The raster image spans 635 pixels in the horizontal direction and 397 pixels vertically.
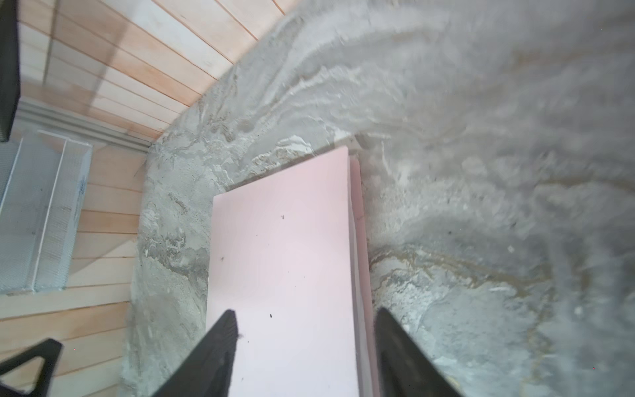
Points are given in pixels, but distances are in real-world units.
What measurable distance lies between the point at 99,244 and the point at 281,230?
2.234ft

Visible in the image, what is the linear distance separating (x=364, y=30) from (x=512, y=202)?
0.201 metres

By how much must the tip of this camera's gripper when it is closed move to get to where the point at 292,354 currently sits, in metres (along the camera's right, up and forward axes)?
(-0.008, -0.090, 0.115)

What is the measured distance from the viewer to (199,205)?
1.357 feet

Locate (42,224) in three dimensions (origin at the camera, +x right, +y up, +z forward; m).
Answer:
(-0.564, -0.061, 0.480)

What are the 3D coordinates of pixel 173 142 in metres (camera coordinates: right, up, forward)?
(-0.326, 0.125, 0.562)

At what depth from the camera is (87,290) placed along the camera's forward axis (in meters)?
0.601

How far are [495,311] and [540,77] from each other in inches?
5.56

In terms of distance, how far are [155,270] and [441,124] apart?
1.951ft

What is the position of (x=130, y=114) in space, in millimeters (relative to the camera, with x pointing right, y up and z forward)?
(-470, 205, 608)

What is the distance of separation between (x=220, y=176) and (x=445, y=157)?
0.329 meters

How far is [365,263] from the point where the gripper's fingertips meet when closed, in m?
0.111

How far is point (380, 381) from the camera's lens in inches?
3.54

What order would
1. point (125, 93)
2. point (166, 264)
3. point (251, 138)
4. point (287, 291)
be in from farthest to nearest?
1. point (125, 93)
2. point (166, 264)
3. point (251, 138)
4. point (287, 291)

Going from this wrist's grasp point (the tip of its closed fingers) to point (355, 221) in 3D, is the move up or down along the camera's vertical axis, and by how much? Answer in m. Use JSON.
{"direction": "up", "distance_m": 0.028}

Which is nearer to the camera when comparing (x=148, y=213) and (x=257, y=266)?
(x=257, y=266)

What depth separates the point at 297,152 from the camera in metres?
0.271

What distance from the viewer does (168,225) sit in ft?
1.640

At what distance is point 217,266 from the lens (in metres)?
0.305

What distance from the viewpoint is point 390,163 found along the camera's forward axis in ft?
0.633

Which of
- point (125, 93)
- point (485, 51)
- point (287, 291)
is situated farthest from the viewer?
point (125, 93)

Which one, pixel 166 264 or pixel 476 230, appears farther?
pixel 166 264

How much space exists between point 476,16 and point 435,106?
6.7 centimetres

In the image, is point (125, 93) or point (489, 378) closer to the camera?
point (489, 378)

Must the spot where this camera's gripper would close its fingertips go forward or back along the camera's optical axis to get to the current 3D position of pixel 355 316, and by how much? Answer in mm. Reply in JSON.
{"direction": "forward", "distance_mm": 80}

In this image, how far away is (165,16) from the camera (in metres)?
0.370

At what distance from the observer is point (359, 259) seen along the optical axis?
19.3cm
